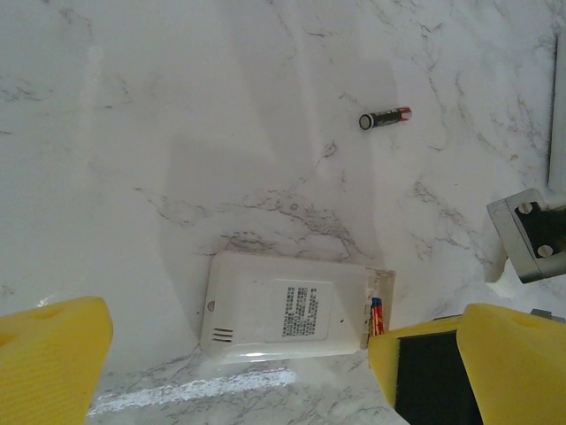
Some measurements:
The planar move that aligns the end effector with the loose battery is 0.065 m right and 0.013 m up.
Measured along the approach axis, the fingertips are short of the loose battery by 0.162 m.
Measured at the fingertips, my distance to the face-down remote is 0.085 m.
